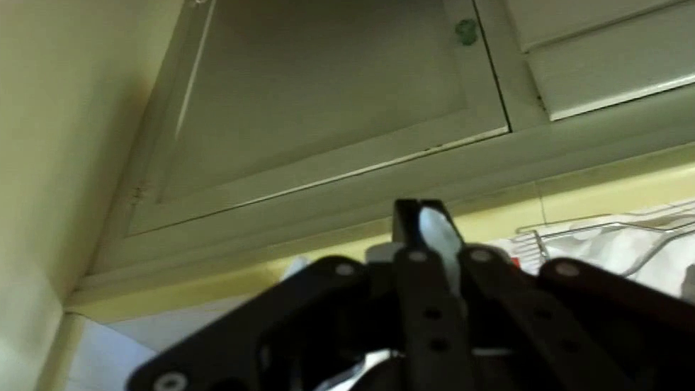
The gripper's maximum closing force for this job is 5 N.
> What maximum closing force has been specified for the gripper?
5 N
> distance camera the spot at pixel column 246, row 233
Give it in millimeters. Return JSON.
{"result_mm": 620}
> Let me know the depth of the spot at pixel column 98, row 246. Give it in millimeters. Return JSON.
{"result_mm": 724}
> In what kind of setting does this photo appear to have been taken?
The photo appears to have been taken indoors, beside built-in painted cabinetry.
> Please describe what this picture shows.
The picture shows a dark mechanical gripper in front of pale painted cabinetry, with a yellowish ledge and some metal wire items on a white surface at the right.
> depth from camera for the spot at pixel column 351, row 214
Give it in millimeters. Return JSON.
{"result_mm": 577}
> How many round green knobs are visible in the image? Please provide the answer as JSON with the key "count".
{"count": 1}
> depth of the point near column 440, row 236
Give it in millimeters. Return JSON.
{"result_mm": 142}
